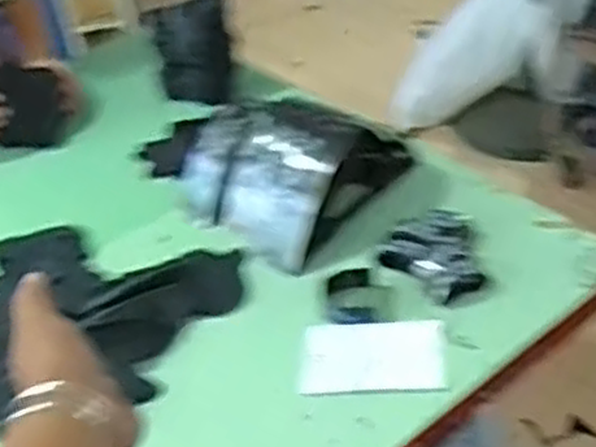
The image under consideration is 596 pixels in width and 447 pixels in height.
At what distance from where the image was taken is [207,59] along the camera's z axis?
4.944 feet

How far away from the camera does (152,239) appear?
125.3 centimetres

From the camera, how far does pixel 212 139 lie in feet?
4.188

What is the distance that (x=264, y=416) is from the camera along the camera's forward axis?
3.211ft

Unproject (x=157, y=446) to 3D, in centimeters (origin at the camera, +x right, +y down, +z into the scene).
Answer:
(-15.0, 24.1, 96.4)

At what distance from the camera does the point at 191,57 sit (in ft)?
4.855

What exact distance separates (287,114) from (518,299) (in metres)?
0.408

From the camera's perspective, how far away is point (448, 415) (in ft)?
3.147

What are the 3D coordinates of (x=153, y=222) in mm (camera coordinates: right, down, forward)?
(-203, 2, 1299)

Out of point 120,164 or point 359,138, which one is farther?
point 120,164

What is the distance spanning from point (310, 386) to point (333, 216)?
284mm

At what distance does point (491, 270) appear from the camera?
3.599ft

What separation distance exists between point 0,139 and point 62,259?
35.6 centimetres

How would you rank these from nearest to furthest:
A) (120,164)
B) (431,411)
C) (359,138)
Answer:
(431,411) → (359,138) → (120,164)

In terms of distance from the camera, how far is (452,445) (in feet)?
3.250

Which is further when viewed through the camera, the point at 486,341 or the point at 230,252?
the point at 230,252

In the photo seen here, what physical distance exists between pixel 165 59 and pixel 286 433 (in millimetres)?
733

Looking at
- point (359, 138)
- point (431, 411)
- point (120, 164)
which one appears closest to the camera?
point (431, 411)

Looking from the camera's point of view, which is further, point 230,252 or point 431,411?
point 230,252

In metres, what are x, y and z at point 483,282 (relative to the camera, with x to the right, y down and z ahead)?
(0.226, 0.073, 1.085)

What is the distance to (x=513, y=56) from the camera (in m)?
2.469

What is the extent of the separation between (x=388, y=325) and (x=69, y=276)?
40.4cm

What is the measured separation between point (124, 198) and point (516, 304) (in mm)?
638
